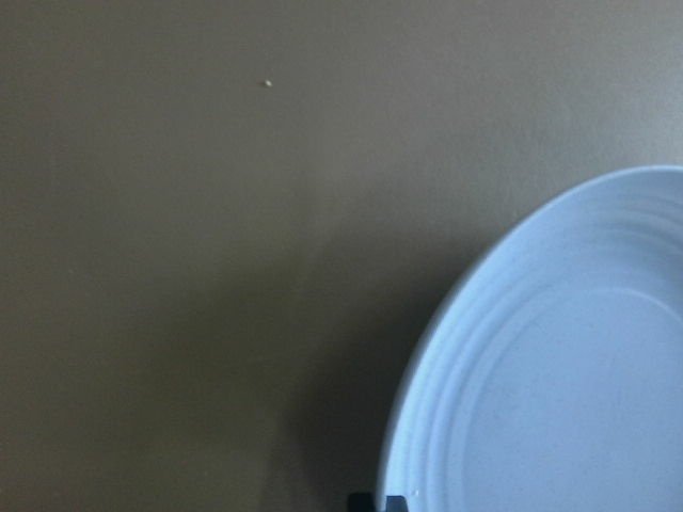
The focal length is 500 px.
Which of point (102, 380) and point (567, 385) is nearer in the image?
point (102, 380)

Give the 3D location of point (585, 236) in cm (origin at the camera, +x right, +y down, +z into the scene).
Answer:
(8.6, -0.8, 17.5)

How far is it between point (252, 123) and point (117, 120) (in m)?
0.04

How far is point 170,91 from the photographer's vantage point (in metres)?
0.17

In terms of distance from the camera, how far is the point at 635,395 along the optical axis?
0.19m

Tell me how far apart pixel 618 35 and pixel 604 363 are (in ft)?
0.50

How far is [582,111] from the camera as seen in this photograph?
0.22m

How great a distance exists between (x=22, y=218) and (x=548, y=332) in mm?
183

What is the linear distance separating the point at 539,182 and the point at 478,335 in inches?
3.36

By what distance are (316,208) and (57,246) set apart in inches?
3.46

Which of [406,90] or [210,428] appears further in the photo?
[406,90]

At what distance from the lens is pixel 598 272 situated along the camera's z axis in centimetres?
18.5

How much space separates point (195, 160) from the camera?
174 millimetres

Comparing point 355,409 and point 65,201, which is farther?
point 355,409

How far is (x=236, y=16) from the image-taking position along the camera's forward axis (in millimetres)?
179

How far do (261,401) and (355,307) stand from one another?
0.05m

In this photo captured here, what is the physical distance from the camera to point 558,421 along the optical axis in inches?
7.20

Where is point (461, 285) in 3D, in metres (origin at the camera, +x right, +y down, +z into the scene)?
(0.038, 0.009, 0.160)

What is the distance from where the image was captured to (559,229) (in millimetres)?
169

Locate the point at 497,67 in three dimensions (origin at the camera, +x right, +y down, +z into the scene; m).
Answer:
(0.066, -0.081, 0.211)

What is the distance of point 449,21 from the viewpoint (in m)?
0.20
